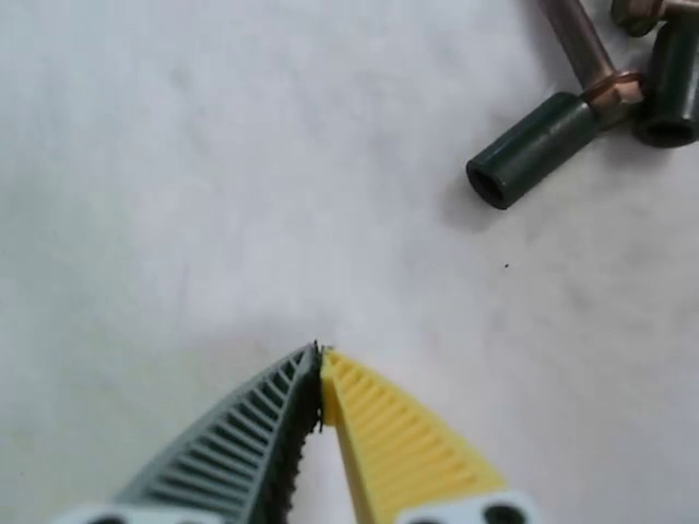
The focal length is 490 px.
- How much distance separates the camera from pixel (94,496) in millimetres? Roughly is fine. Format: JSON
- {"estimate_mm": 145}
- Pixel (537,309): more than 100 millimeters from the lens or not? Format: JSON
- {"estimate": true}
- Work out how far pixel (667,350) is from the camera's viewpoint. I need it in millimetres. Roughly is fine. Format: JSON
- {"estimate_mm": 142}
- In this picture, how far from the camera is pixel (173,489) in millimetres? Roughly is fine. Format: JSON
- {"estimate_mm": 77}
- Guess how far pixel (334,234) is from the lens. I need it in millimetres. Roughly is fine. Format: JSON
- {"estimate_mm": 156}
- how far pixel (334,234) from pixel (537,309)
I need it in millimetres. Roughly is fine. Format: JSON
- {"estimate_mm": 66}
